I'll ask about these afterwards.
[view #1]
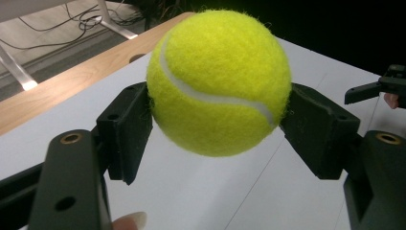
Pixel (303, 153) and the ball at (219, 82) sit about 0.05 m from each other.
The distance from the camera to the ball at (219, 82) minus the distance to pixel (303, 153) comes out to -0.02 m.
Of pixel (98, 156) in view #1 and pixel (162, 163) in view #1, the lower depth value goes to pixel (98, 156) in view #1.
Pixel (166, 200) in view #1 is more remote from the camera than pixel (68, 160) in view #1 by 0.17 m.
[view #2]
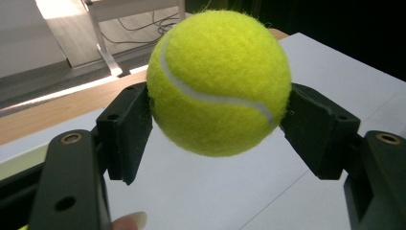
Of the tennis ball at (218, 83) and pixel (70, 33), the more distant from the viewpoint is pixel (70, 33).
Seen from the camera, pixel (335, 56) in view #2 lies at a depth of 0.56 m.
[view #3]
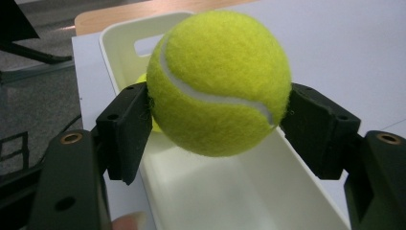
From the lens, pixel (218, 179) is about 0.21 m away.
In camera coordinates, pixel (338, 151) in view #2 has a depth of 0.08 m.
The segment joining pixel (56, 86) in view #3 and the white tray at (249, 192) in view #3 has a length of 1.25 m.
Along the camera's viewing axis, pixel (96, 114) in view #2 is 0.38 m out.
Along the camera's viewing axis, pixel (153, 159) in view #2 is 0.31 m out.
